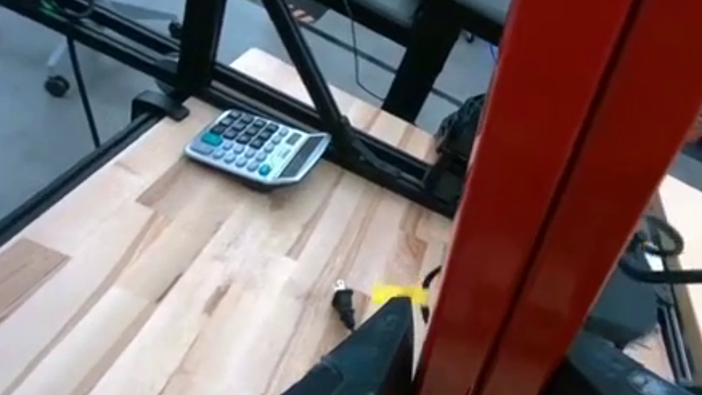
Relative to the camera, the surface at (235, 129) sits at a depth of 0.691 metres.
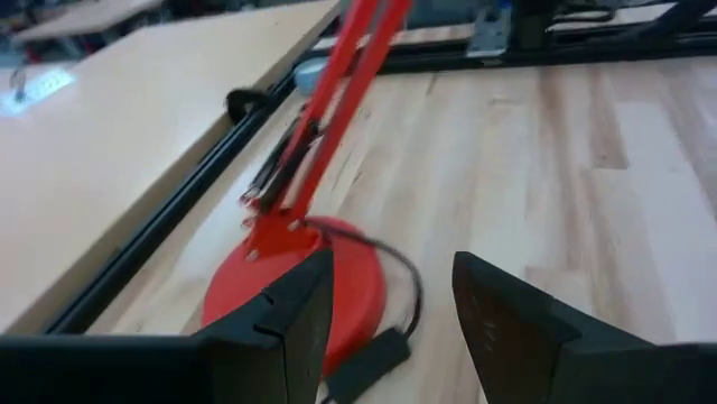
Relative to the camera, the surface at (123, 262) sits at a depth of 0.368 metres.
